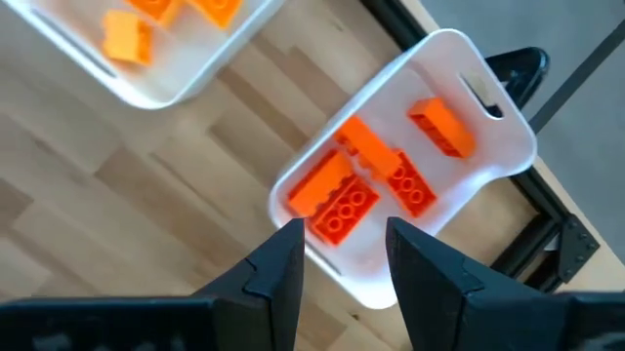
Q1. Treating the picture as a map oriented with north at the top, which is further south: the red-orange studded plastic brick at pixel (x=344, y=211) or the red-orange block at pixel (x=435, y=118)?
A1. the red-orange studded plastic brick

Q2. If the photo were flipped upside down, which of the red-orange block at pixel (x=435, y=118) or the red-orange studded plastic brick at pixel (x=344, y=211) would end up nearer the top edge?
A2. the red-orange studded plastic brick

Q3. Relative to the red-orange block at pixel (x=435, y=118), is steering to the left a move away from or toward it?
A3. away from

